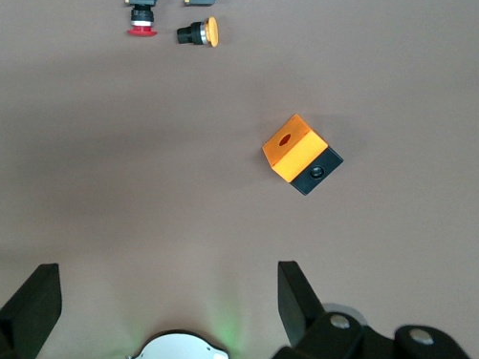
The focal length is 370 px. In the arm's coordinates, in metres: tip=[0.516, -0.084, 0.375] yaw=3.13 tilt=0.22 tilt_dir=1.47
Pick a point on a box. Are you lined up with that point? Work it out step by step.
Box: pixel (300, 154)
Going straight down, the gripper lands at: (188, 88)
Gap right in the picture ≈ 0.146 m
Gap up in the picture ≈ -0.072 m
Picture right, in the arm's axes = (cos(yaw), sin(yaw)) = (cos(3.13), sin(3.13)) = (-1.000, 0.012)
Picture up, in the arm's axes = (-sin(yaw), cos(yaw)) = (-0.012, -1.000)
Move = gap right * picture right + gap up * picture up = 0.146 * (-1.000, 0.012) + (-0.072) * (-0.012, -1.000) = (-0.145, 0.074) m
Target = tip + move = (0.516, -0.084) + (-0.145, 0.074) = (0.371, -0.010) m
Distance to move = sqrt((-0.145)^2 + 0.074^2) = 0.163 m
Lined up (within 0.02 m)? 0.163 >= 0.02, so no
